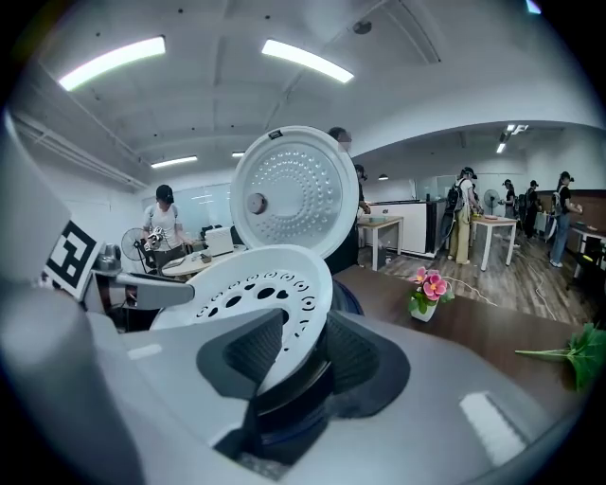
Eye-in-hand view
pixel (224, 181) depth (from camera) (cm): 438.9
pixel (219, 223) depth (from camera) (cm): 451.5
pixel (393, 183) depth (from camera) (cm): 470.1
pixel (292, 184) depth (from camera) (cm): 25.1
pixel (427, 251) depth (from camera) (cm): 206.7
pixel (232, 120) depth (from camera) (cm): 285.3
